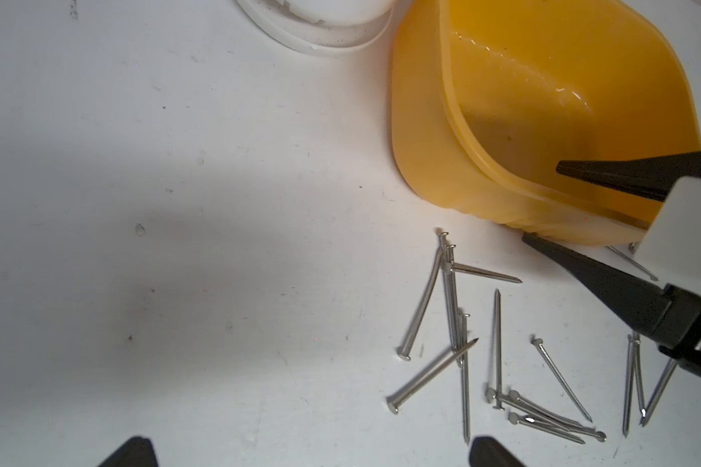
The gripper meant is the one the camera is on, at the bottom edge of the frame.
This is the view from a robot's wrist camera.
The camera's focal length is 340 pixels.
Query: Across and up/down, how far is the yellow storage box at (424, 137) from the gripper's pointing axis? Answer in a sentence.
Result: Move the gripper 5.9 centimetres right and 6.0 centimetres up.
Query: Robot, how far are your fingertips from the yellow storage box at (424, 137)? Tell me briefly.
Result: 15.8 centimetres.
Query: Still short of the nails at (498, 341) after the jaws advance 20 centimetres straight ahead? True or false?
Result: false
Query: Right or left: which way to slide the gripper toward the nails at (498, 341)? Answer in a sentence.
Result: For the nails at (498, 341), it's right.
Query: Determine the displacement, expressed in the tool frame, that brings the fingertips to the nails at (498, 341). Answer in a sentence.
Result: Using the gripper's own axes, the move from the fingertips to the nails at (498, 341) is 12.2 centimetres right, 6.1 centimetres down and 11.8 centimetres forward.
